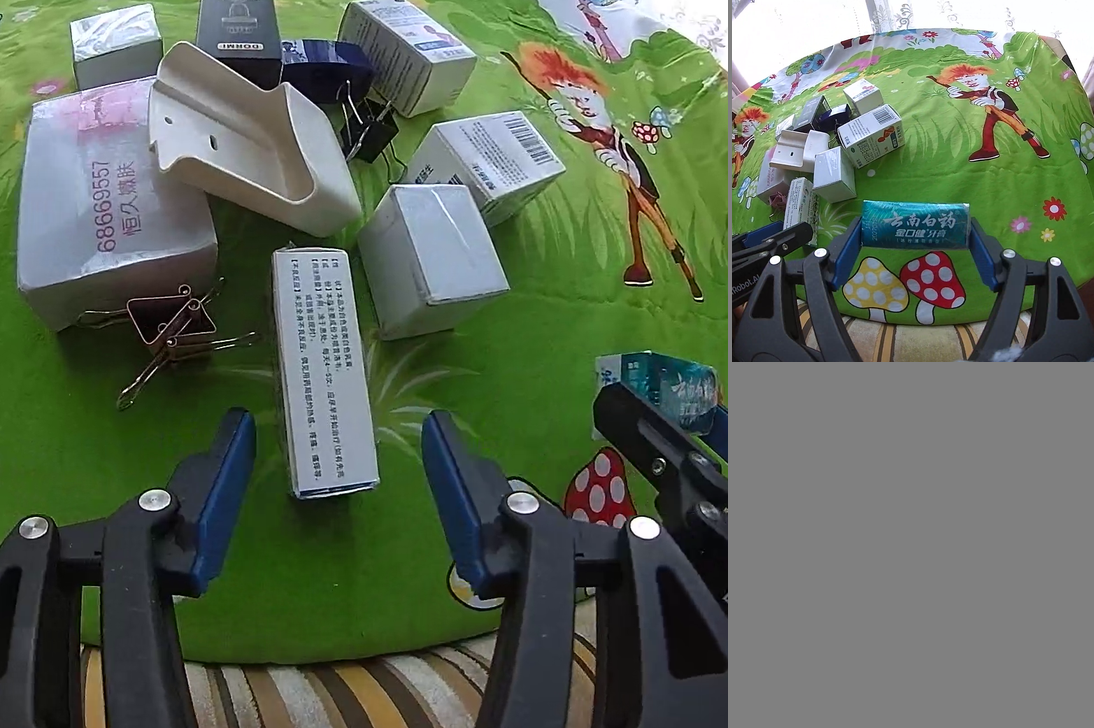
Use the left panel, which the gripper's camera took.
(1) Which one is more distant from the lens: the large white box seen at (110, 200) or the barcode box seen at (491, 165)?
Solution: The barcode box is the farther one.
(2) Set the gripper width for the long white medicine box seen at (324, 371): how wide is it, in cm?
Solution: Around 2.4cm across.
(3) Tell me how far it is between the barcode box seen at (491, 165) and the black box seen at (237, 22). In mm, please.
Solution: I get 132mm.
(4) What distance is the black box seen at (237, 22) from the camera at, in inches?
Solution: 6.5in.
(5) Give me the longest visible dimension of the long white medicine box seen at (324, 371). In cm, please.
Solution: Looks like 7.3cm.
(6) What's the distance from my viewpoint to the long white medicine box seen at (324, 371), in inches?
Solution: Depth: 4.7in.
